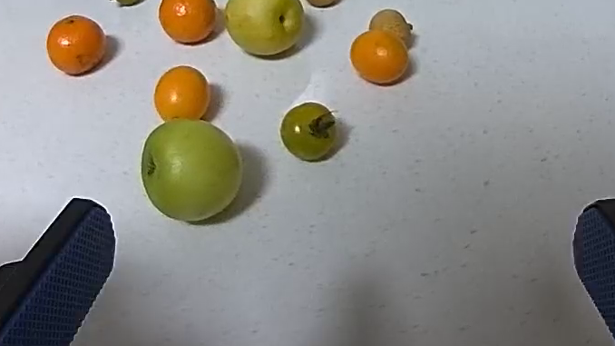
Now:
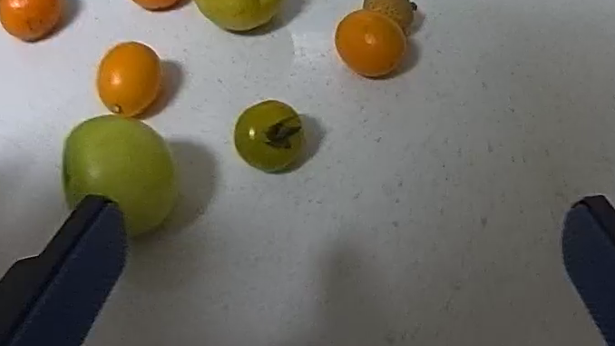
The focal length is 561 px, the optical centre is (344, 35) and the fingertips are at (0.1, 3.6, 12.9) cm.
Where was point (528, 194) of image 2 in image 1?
[520, 162]
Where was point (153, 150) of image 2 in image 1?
[223, 143]
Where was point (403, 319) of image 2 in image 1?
[434, 259]
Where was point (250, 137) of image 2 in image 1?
[295, 131]
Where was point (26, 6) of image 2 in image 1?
[76, 43]
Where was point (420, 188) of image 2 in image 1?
[434, 163]
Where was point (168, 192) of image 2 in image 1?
[235, 177]
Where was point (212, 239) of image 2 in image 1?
[273, 213]
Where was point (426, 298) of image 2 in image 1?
[450, 242]
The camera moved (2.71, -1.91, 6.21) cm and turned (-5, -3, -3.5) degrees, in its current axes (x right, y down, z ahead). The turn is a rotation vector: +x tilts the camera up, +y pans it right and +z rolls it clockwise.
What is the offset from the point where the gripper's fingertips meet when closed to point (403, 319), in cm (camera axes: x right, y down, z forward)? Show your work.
Same point in image 1: (434, 259)
Lens distortion: too large to triangulate
Depth by eye ≈ 18.5 cm
Right of the camera ≈ 2.2 cm
Down from the camera ≈ 10.4 cm
Offset = (right, down, depth) − fingertips = (2.2, 10.4, 18.5) − (0.1, 3.6, 12.9) = (2.1, 6.8, 5.6) cm
Would closing now pinch that exact spot? no
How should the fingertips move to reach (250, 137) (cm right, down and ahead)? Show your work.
Same point in image 1: (295, 131)
Lens distortion: small
With the camera's turn undone = (295, 131) rotated by (5, 3, 3.5) degrees = (321, 79)
Disparity in x = 321 − 250 = 71 px
Pixels from centre = 321 − 344 = -23 px
Depth = (focal length × move right − pixels from centre × move ahead) / disparity = (561 × 2.71 − (-23) × 6.21) / 71 = (1520.31 − (-142.83)) / 71 = 1663.14 / 71 = 23.4 cm
Right of the camera = (x − centre x) × depth / focal length = (250 − 344) × 23.4 / 561 = -3.9 cm
Down from the camera = (y − centre y) × depth / focal length = (137 − 35) × 23.4 / 561 = 4.3 cm
Offset = (right, down, depth) − fingertips = (-3.9, 4.3, 23.4) − (0.1, 3.6, 12.9) = (-4.0, 0.7, 10.5) cm
Would closing now pinch that exact spot? no
